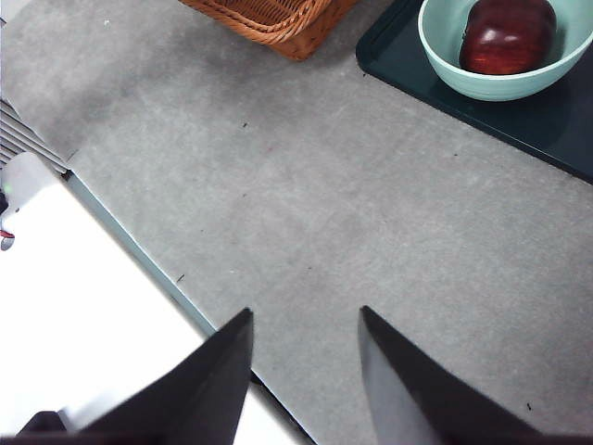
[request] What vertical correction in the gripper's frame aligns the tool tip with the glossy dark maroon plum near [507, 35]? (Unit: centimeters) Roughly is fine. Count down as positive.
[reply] -9
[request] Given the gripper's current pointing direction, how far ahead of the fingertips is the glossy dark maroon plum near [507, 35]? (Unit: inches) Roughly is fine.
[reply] 8
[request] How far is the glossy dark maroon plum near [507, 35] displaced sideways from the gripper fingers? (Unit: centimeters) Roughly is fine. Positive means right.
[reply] 14
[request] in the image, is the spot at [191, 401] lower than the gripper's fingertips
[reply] yes
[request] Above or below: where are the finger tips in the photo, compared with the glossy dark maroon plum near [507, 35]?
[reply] below
